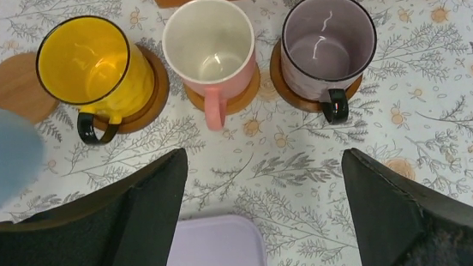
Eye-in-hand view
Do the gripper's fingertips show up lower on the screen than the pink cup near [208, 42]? Yes.
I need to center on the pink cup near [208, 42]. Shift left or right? Left.
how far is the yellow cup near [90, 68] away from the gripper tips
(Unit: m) 0.310 m.
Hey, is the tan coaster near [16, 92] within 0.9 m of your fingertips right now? Yes.
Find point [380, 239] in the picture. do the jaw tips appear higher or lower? Higher.
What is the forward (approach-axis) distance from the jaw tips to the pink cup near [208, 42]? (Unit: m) 0.215 m.
